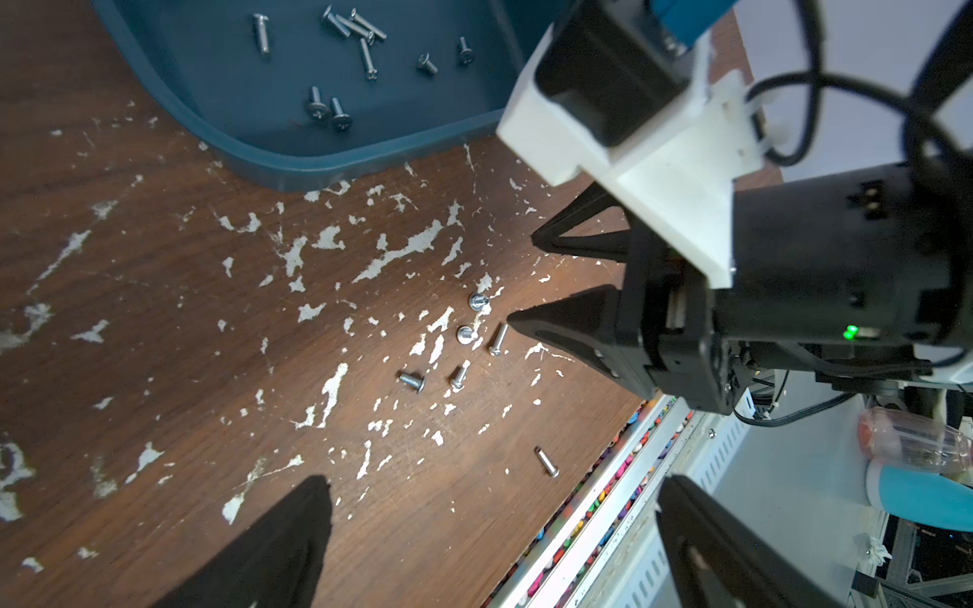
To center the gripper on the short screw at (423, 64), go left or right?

left

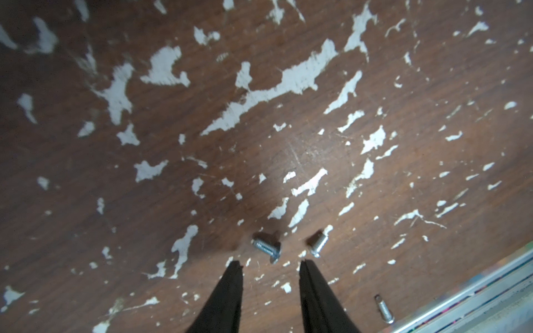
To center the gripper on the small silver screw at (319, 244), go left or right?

right

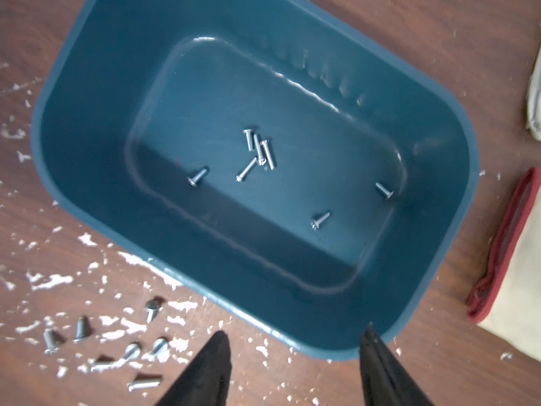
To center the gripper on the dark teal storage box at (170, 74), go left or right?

left

